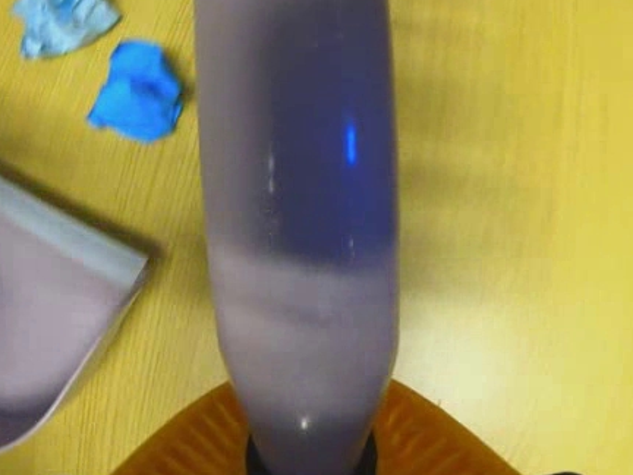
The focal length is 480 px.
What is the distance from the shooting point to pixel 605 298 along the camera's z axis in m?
0.225

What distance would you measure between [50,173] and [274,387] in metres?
0.216

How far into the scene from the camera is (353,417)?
9.4 cm

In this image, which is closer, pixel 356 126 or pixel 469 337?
pixel 356 126

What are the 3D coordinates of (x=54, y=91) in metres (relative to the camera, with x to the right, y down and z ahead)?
(-0.155, -0.094, 0.234)

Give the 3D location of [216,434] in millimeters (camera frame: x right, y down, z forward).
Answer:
(-24, 55, 104)

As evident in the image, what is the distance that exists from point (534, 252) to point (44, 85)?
0.297 m

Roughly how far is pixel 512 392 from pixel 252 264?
0.202m

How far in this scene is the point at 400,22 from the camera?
8.94 inches

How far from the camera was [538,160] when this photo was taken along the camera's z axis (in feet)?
0.740

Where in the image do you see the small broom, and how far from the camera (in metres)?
(295, 132), 0.079 metres

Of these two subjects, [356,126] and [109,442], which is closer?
[356,126]

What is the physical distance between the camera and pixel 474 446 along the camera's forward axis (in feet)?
0.317

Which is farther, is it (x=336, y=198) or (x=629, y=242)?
(x=629, y=242)

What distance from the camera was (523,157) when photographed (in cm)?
22.6

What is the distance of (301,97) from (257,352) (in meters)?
0.055

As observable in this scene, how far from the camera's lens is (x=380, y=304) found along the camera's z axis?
9.1 cm

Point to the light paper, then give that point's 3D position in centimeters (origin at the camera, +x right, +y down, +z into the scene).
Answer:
(63, 10), at (-15.1, -14.9, 22.0)

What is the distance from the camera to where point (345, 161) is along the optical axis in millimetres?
81
